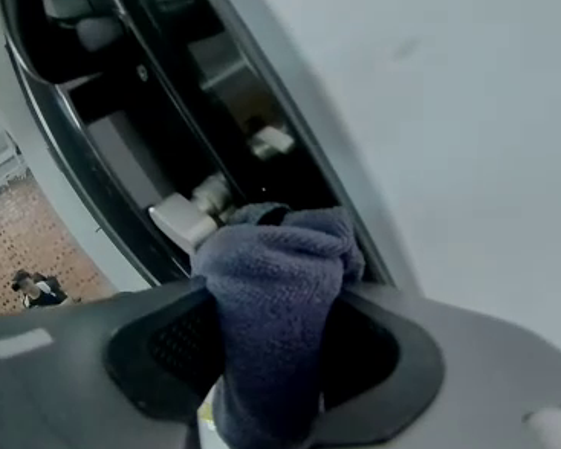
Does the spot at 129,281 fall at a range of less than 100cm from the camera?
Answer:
No.
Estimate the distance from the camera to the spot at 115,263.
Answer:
210cm.
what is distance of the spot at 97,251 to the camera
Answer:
201cm.
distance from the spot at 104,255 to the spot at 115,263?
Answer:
13cm.
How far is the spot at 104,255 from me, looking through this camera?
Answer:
204cm.
